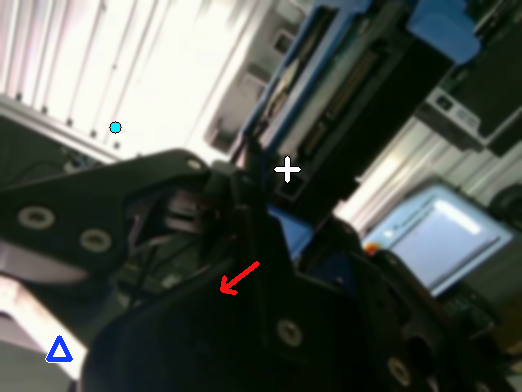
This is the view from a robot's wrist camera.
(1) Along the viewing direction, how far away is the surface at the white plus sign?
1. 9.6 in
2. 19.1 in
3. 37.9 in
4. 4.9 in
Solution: 4
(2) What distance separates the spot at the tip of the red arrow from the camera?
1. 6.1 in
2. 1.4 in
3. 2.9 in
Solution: 3
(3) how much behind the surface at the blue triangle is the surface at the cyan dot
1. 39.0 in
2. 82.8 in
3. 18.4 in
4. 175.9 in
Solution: 3
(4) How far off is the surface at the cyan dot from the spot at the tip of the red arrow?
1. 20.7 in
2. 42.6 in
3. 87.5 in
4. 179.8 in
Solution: 1
